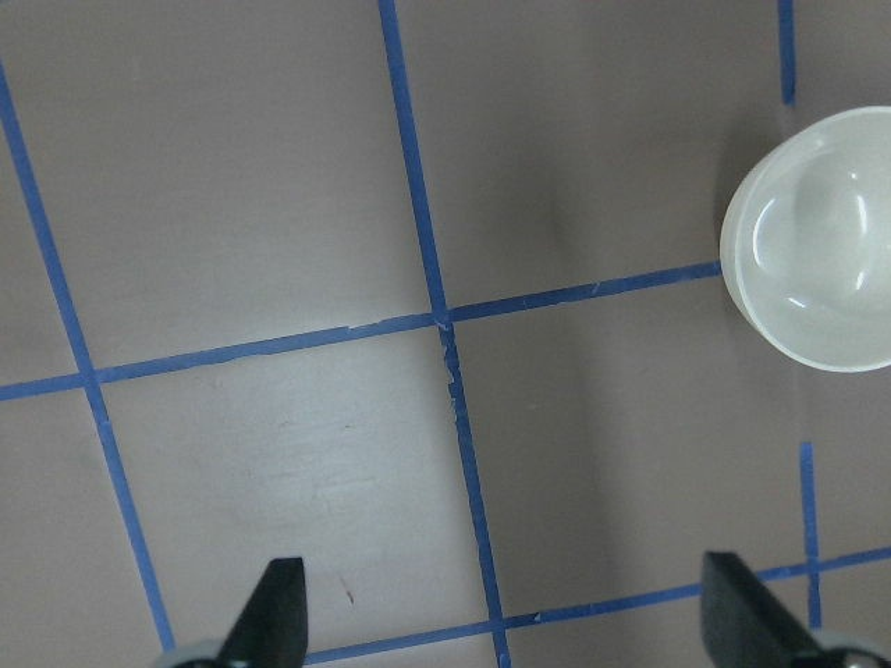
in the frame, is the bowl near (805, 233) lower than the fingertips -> no
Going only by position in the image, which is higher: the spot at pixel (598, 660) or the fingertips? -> the fingertips
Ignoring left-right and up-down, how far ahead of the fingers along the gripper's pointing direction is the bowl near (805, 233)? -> 11.1 inches
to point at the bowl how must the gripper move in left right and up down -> 8.7 inches right; 3.7 inches up
